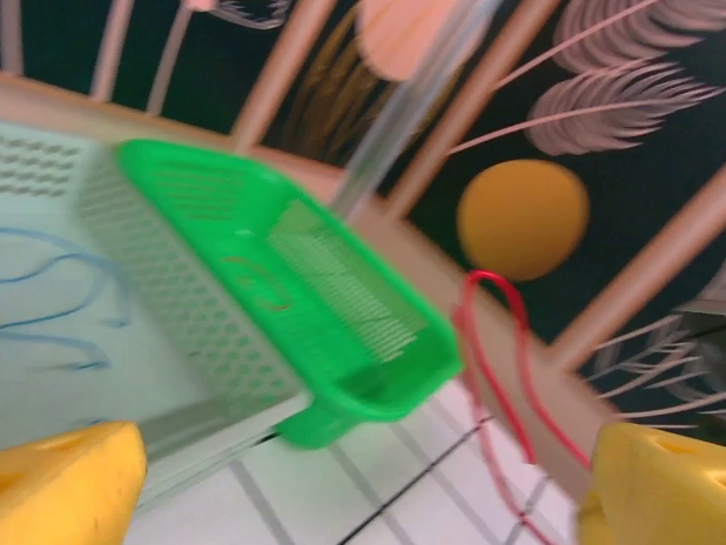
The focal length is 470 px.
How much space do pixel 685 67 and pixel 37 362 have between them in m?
0.74

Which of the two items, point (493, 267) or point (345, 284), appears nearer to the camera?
point (345, 284)

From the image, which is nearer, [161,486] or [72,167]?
[161,486]

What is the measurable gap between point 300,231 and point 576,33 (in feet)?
1.53

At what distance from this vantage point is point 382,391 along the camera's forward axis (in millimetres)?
521

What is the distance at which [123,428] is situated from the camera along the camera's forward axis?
8.8 centimetres

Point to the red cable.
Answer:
[490, 379]

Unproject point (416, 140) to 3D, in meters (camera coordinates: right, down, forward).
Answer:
(0.088, -0.218, 0.769)

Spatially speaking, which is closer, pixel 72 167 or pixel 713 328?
pixel 713 328

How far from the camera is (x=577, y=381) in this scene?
0.64m

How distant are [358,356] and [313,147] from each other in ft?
1.08

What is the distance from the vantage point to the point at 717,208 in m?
0.55

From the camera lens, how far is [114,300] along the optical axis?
0.40 m

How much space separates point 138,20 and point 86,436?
0.46 metres

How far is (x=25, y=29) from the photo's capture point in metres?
0.37

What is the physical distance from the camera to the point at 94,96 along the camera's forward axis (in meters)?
0.44

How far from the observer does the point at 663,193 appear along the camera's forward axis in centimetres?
58.1

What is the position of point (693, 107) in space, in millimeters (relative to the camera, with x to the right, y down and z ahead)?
(403, -201, 562)
